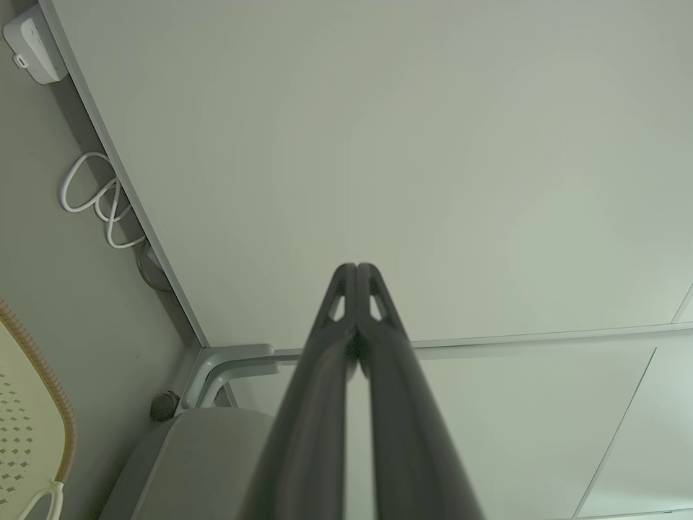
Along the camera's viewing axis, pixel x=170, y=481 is 58.8 centimeters out.
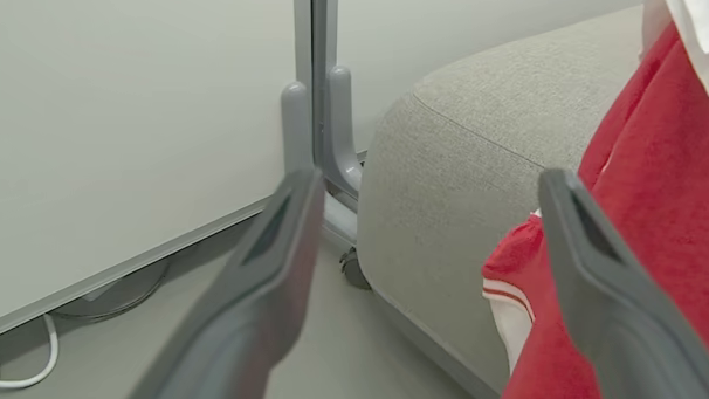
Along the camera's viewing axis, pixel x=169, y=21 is 61.8 centimeters out.
